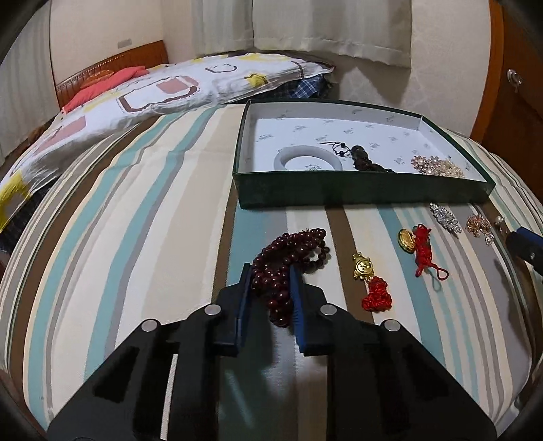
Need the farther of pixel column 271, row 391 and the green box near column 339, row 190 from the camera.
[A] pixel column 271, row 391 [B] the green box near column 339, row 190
[B] the green box near column 339, row 190
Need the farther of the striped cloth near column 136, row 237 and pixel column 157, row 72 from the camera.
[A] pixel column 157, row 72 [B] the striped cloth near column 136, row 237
[A] pixel column 157, row 72
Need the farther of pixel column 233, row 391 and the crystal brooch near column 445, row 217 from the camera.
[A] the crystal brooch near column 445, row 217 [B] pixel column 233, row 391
[A] the crystal brooch near column 445, row 217
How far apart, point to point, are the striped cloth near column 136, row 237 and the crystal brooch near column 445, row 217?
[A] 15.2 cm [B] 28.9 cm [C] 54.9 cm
[B] 28.9 cm
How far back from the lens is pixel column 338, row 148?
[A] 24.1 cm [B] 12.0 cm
[A] 24.1 cm
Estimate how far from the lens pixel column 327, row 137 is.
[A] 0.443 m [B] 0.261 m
[B] 0.261 m
